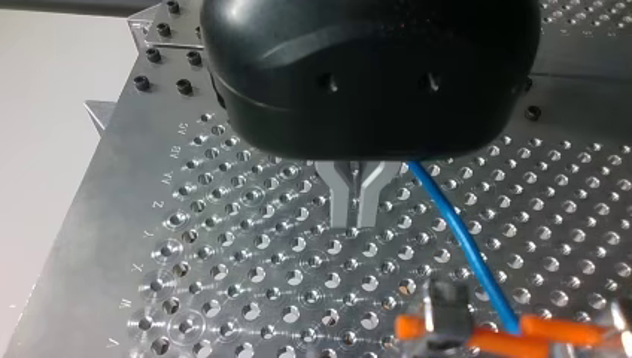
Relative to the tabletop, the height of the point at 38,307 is 0.0 centimeters.
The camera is 22.4 centimeters above the tabletop.
